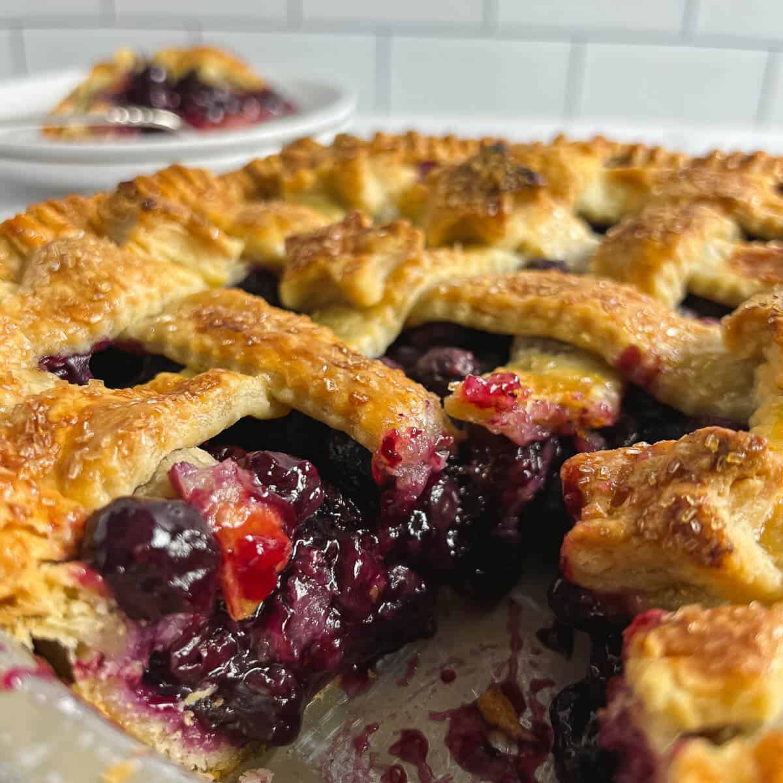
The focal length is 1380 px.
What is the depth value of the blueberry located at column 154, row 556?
I'd say 6 in.
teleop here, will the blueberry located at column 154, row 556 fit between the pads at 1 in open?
yes
